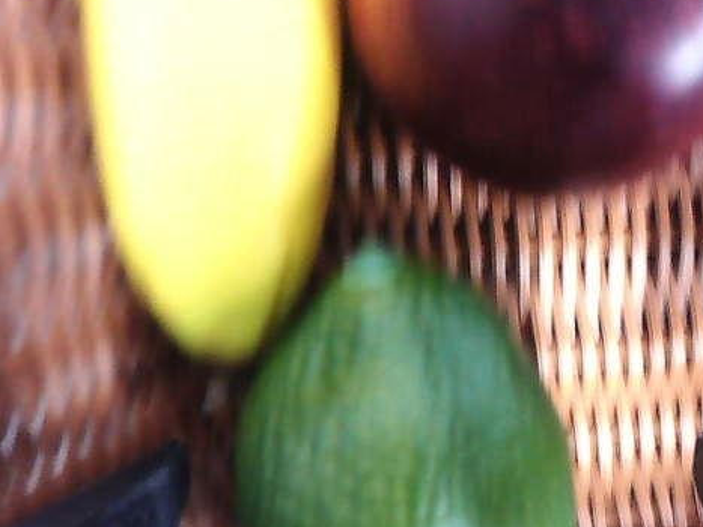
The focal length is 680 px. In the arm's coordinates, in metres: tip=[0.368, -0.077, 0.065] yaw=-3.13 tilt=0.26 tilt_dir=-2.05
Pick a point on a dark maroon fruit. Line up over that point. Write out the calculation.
Dark maroon fruit: pixel (569, 35)
Where the gripper would land: (450, 455)
Offset right in the picture ≈ 0.014 m
Offset up in the picture ≈ 0.067 m
Picture right, in the arm's axes = (cos(yaw), sin(yaw)) = (cos(-3.13), sin(-3.13)) = (-1.000, -0.012)
Picture up, in the arm's axes = (-sin(yaw), cos(yaw)) = (0.012, -1.000)
Move = offset right * picture right + offset up * picture up = 0.014 * (-1.000, -0.012) + 0.067 * (0.012, -1.000) = (-0.013, -0.067) m
Target = tip + move = (0.368, -0.077) + (-0.013, -0.067) = (0.355, -0.144) m
Distance to move = sqrt((-0.013)^2 + (-0.067)^2) = 0.068 m
Lined up to begin with (within 0.02 m)? 0.068 >= 0.02, so no
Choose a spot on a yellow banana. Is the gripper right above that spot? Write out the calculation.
Yellow banana: pixel (209, 127)
Where the gripper would land: (450, 455)
Offset right in the picture ≈ -0.036 m
Offset up in the picture ≈ 0.056 m
Picture right, in the arm's axes = (cos(yaw), sin(yaw)) = (cos(-3.13), sin(-3.13)) = (-1.000, -0.012)
Picture up, in the arm's axes = (-sin(yaw), cos(yaw)) = (0.012, -1.000)
Move = offset right * picture right + offset up * picture up = -0.036 * (-1.000, -0.012) + 0.056 * (0.012, -1.000) = (0.037, -0.056) m
Target = tip + move = (0.368, -0.077) + (0.037, -0.056) = (0.405, -0.133) m
Distance to move = sqrt(0.037^2 + (-0.056)^2) = 0.067 m
Lined up (within 0.02 m)? 0.067 >= 0.02, so no
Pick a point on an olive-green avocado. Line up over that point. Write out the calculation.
Olive-green avocado: pixel (405, 456)
Where the gripper would land: (450, 455)
Offset right in the picture ≈ -0.009 m
Offset up in the picture ≈ 0.008 m
Picture right, in the arm's axes = (cos(yaw), sin(yaw)) = (cos(-3.13), sin(-3.13)) = (-1.000, -0.012)
Picture up, in the arm's axes = (-sin(yaw), cos(yaw)) = (0.012, -1.000)
Move = offset right * picture right + offset up * picture up = -0.009 * (-1.000, -0.012) + 0.008 * (0.012, -1.000) = (0.009, -0.008) m
Target = tip + move = (0.368, -0.077) + (0.009, -0.008) = (0.377, -0.085) m
Distance to move = sqrt(0.009^2 + (-0.008)^2) = 0.012 m
Lined up to begin with (within 0.02 m)? 0.012 < 0.02, so yes
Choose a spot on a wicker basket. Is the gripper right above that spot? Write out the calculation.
Wicker basket: pixel (675, 321)
Where the gripper would land: (450, 455)
Offset right in the picture ≈ 0.059 m
Offset up in the picture ≈ 0.016 m
Picture right, in the arm's axes = (cos(yaw), sin(yaw)) = (cos(-3.13), sin(-3.13)) = (-1.000, -0.012)
Picture up, in the arm's axes = (-sin(yaw), cos(yaw)) = (0.012, -1.000)
Move = offset right * picture right + offset up * picture up = 0.059 * (-1.000, -0.012) + 0.016 * (0.012, -1.000) = (-0.059, -0.017) m
Target = tip + move = (0.368, -0.077) + (-0.059, -0.017) = (0.309, -0.094) m
Distance to move = sqrt((-0.059)^2 + (-0.017)^2) = 0.061 m
Lined up (within 0.02 m)? 0.061 >= 0.02, so no
